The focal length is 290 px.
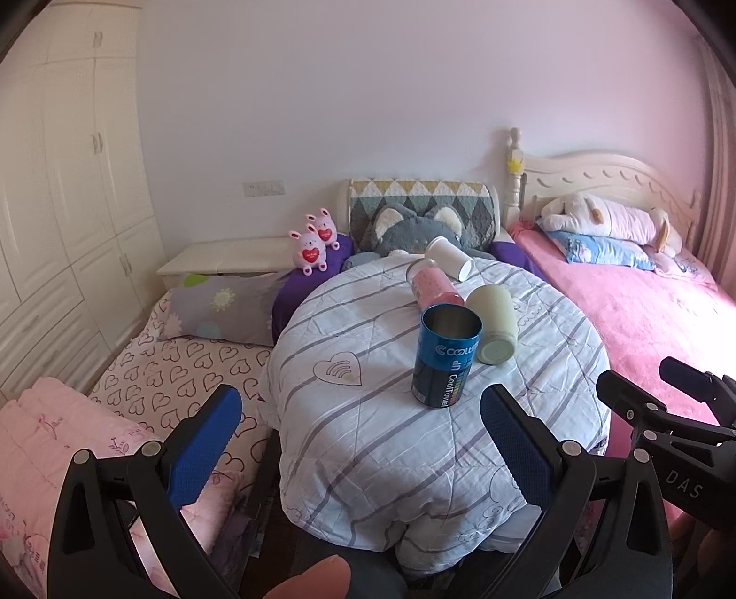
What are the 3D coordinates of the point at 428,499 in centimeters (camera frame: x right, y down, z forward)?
(6.5, 20.6, 24.4)

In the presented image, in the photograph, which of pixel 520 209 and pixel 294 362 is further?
pixel 520 209

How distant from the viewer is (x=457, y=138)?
1.194 metres

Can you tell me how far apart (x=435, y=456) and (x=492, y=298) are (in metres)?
0.236

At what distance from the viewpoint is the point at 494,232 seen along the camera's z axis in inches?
46.68

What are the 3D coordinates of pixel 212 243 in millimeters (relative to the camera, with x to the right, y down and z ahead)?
(-998, -362, 1645)

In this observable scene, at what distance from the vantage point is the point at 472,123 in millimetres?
1142

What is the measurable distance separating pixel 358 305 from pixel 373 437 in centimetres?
26.2

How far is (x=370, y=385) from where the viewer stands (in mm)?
352

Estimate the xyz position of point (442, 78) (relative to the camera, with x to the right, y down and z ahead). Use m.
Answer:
(0.360, -1.042, 1.044)

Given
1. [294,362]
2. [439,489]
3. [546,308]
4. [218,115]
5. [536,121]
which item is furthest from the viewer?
[218,115]

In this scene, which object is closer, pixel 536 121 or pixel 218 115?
pixel 536 121

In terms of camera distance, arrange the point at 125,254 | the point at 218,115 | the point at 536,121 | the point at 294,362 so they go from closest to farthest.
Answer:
the point at 294,362 → the point at 536,121 → the point at 218,115 → the point at 125,254

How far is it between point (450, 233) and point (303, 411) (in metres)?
0.976

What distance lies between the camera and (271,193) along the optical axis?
1.467 m

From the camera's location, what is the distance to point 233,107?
3.973 ft

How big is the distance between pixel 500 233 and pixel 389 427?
118.3cm

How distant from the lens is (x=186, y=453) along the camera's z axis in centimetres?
6.4

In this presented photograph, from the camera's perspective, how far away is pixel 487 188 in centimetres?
122.5

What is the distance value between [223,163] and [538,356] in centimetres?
172.2

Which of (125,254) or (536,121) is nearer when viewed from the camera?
(536,121)

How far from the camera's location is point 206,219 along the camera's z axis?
5.217 feet

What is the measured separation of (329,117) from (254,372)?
121.1 cm
